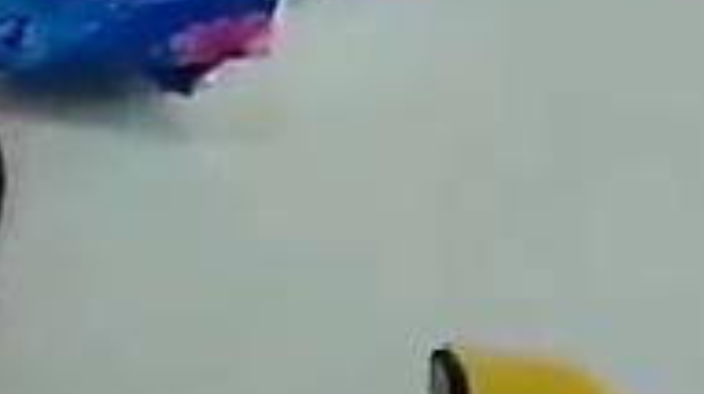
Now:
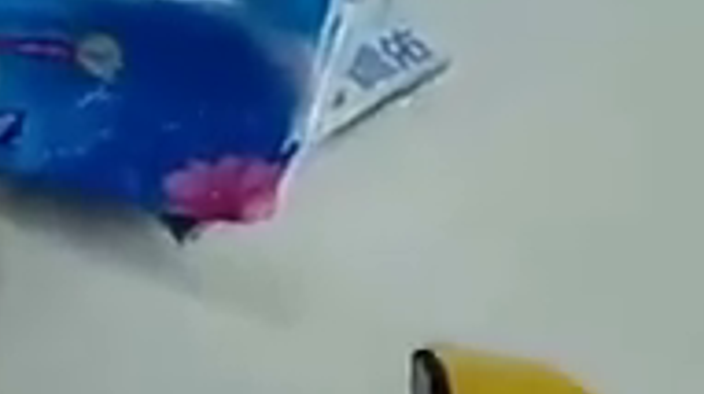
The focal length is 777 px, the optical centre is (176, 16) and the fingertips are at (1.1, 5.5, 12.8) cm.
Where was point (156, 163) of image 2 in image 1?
[158, 29]
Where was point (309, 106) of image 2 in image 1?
out of view
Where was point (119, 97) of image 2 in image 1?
out of view
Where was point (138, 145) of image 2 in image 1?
[135, 21]
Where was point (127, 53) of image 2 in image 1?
out of view
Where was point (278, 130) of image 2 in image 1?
out of view
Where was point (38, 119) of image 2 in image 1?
[40, 20]
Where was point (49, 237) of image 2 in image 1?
[61, 123]
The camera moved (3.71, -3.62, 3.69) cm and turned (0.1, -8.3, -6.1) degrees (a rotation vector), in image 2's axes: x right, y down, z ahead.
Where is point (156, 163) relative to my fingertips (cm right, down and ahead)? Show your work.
Same point in image 1: (158, 29)
Lens distortion: small
Without the rotation = (158, 29) rotated by (-0.1, 8.3, 6.1) degrees = (269, 34)
Shift in y = 34 - 163 = -129 px
Pixels from centre = 34 - 16 = 18 px
Depth = (focal length * move down - pixels from centre * move ahead) / shift = (777 * (-3.62) - 18 * 3.69) / (-129) = (-2812.74 - 66.42) / (-129) = -2879.16 / (-129) = 22.3 cm
Right of the camera = (x - centre x) * depth / focal length = (156 - 176) * 22.3 / 777 = -0.6 cm
Down from the camera = (y - centre y) * depth / focal length = (163 - 16) * 22.3 / 777 = 4.2 cm
From the fingertips = (right, down, depth) - fingertips = (-0.6, 4.2, 22.3) - (1.1, 5.5, 12.8) = (-1.7, -1.3, 9.5) cm
Between the fingers? no
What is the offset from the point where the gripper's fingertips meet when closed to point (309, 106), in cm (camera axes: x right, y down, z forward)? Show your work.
Same point in image 1: out of view, so can't triangulate
Estimated depth ≈ 20.9 cm
Right of the camera = (x - centre x) * depth / focal length = (309 - 176) * 20.9 / 777 = 3.6 cm
Down from the camera = (y - centre y) * depth / focal length = (106 - 16) * 20.9 / 777 = 2.4 cm
From the fingertips = (right, down, depth) - fingertips = (3.6, 2.4, 20.9) - (1.1, 5.5, 12.8) = (2.5, -3.1, 8.1) cm
Between the fingers? no
